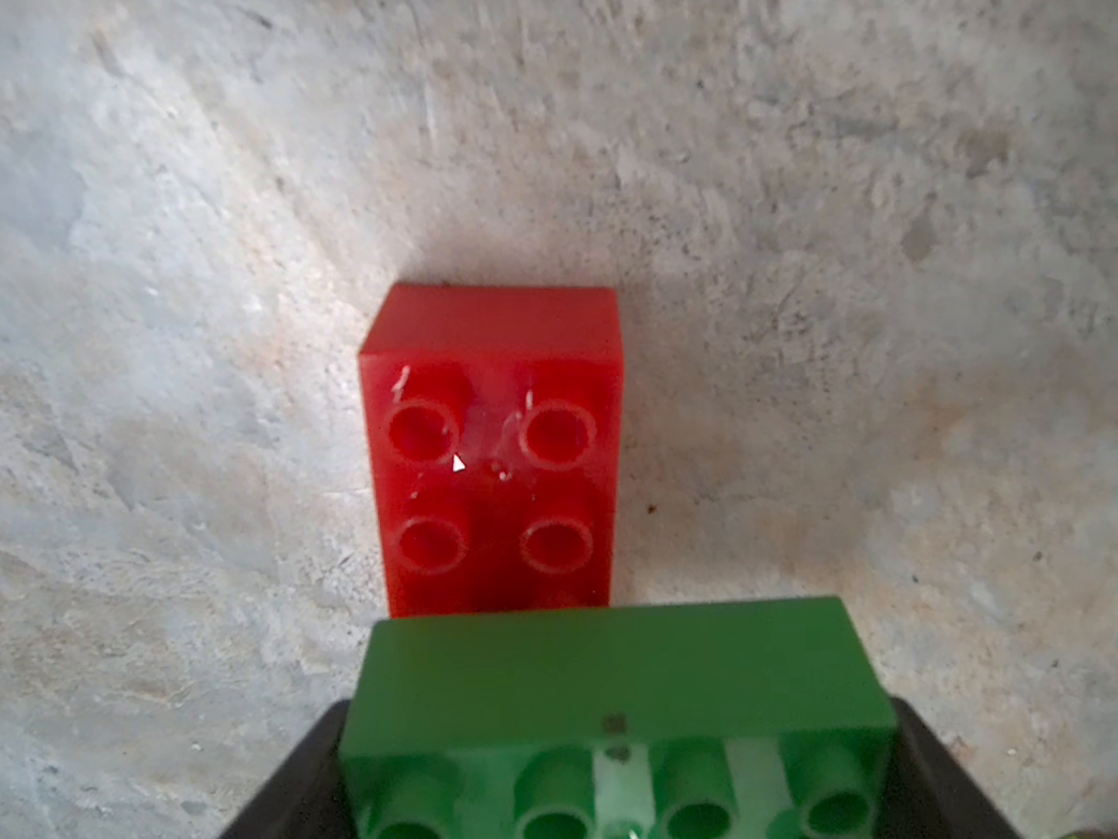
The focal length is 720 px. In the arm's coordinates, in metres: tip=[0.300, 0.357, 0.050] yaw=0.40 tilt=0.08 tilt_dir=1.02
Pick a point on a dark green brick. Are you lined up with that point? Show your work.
Dark green brick: at (612, 677)
Where the gripper would land: (610, 729)
Error right in the image ~ 0.000 m
Error up in the image ~ 0.013 m
Image right, in the arm's axes = (cos(yaw), sin(yaw)) = (cos(0.40), sin(0.40)) = (0.921, 0.389)
Image up, in the arm's axes = (-sin(yaw), cos(yaw)) = (-0.389, 0.921)
Move = error right * image right + error up * image up = 0.000 * (0.921, 0.389) + 0.013 * (-0.389, 0.921) = (-0.005, 0.012) m
Target = tip + move = (0.300, 0.357) + (-0.005, 0.012) = (0.295, 0.369) m
Distance to move = sqrt((-0.005)**2 + 0.012**2) = 0.013 m
Lined up (within 0.02 m)? 0.013 < 0.02, so yes
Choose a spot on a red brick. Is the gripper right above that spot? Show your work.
Red brick: at (496, 439)
Where the gripper would land: (610, 729)
Error right in the image ~ -0.013 m
Error up in the image ~ 0.035 m
Image right, in the arm's axes = (cos(yaw), sin(yaw)) = (cos(0.40), sin(0.40)) = (0.921, 0.389)
Image up, in the arm's axes = (-sin(yaw), cos(yaw)) = (-0.389, 0.921)
Move = error right * image right + error up * image up = -0.013 * (0.921, 0.389) + 0.035 * (-0.389, 0.921) = (-0.026, 0.027) m
Target = tip + move = (0.300, 0.357) + (-0.026, 0.027) = (0.274, 0.384) m
Distance to move = sqrt((-0.026)**2 + 0.027**2) = 0.037 m
Lined up (within 0.02 m)? 0.037 >= 0.02, so no
